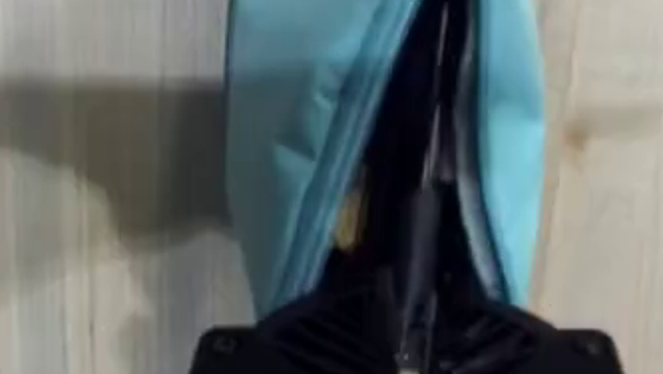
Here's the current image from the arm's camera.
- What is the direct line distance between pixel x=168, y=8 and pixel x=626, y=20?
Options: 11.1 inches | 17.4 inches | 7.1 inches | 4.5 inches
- 7.1 inches
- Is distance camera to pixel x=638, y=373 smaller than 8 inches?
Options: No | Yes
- No
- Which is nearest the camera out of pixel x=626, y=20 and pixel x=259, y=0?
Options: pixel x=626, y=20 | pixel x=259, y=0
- pixel x=259, y=0
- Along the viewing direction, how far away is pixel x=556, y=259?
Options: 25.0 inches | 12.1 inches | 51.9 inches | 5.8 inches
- 12.1 inches
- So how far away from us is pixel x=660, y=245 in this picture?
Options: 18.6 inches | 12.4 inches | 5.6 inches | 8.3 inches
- 12.4 inches
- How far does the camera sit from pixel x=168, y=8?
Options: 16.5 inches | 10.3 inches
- 10.3 inches
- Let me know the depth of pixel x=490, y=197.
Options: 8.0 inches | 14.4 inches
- 8.0 inches
